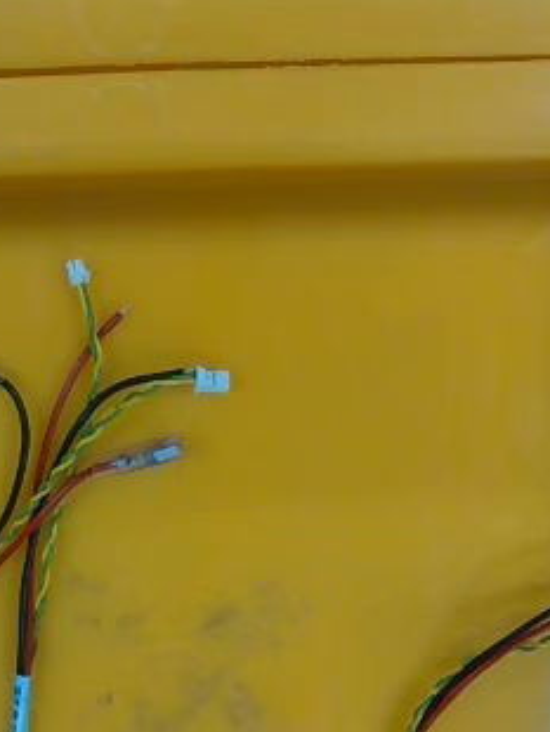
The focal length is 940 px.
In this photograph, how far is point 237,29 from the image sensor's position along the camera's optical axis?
150 mm

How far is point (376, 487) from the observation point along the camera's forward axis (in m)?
0.236

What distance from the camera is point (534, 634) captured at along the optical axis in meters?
0.248

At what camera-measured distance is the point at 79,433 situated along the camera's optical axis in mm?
226

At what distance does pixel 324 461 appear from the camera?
233mm

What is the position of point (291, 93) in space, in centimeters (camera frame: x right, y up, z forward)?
(0.2, 4.3, 15.1)

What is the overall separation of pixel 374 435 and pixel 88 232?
85 mm

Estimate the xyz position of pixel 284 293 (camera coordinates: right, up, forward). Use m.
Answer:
(0.002, 0.017, 0.224)

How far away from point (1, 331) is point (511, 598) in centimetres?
14.7

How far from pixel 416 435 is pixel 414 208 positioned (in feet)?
0.180

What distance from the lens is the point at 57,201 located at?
0.215 meters

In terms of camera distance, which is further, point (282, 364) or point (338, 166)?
point (282, 364)

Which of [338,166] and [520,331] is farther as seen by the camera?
[520,331]

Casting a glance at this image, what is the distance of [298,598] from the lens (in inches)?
9.50

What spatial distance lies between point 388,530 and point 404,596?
0.020 metres

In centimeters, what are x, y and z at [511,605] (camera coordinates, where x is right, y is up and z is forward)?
(6.2, -6.3, 24.6)

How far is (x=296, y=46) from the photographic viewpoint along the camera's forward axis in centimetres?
15.1

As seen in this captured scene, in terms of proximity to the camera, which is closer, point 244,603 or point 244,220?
point 244,220

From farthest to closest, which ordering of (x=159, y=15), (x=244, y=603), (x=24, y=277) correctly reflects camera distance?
1. (x=244, y=603)
2. (x=24, y=277)
3. (x=159, y=15)

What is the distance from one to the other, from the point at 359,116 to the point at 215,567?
0.128 m

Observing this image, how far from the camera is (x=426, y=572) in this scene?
242 mm

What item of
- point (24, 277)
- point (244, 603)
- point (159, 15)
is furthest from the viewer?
point (244, 603)
